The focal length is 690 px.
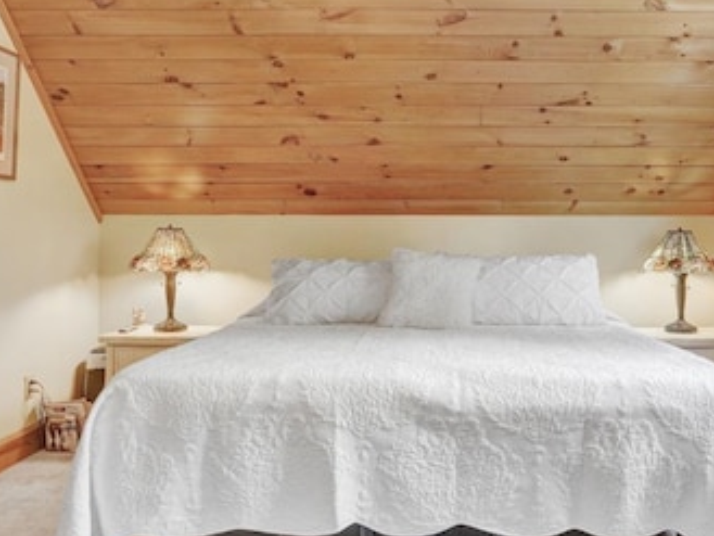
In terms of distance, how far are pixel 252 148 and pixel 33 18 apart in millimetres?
1046

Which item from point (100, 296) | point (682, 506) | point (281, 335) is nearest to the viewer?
point (682, 506)

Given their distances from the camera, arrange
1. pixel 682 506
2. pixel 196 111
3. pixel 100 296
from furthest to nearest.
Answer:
pixel 100 296, pixel 196 111, pixel 682 506

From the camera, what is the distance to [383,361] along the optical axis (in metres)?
2.07

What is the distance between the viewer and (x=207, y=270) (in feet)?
12.5

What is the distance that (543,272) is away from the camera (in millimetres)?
3021

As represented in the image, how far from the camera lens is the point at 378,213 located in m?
3.69

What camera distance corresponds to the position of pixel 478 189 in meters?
3.51

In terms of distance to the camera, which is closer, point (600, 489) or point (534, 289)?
point (600, 489)

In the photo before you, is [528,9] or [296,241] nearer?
[528,9]

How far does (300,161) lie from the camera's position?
3.47 m

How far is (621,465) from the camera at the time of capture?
1.78 metres

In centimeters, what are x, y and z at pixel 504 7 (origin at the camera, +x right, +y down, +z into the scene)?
(61, -106, 269)

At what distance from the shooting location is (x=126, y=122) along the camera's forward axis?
3413 mm

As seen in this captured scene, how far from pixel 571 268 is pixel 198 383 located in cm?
179

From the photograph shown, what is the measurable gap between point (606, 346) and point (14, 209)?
2547mm

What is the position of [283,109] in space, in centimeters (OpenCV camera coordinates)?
(-33, -74, 322)

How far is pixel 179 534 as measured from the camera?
1.92 metres

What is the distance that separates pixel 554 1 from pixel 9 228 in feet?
8.18

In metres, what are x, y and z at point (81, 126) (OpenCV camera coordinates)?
(-1.30, -0.69, 3.46)

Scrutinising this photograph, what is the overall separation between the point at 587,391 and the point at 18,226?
8.41 feet

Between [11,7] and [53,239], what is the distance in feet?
3.50

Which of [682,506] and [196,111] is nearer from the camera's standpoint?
[682,506]
